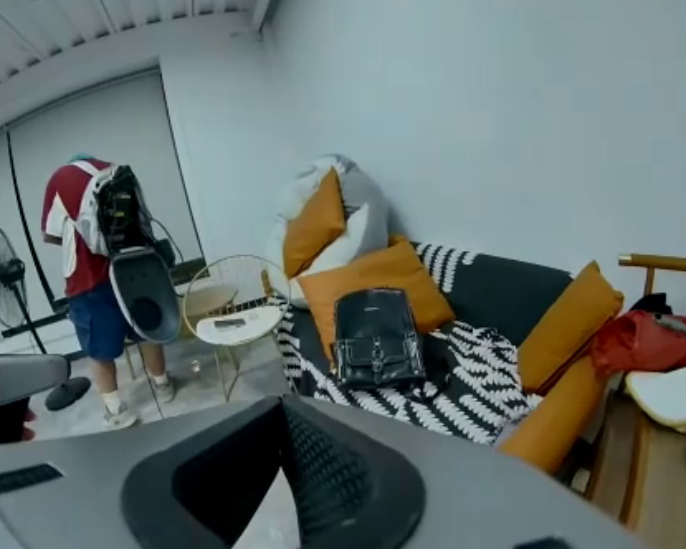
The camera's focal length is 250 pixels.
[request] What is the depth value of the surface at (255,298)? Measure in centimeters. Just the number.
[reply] 221.8
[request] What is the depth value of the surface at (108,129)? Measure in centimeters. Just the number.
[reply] 137.7
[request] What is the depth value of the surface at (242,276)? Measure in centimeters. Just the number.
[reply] 213.0
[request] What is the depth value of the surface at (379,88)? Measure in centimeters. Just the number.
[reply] 108.3
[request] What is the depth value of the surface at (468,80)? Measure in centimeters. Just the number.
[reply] 73.7
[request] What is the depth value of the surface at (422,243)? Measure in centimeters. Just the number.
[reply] 118.5
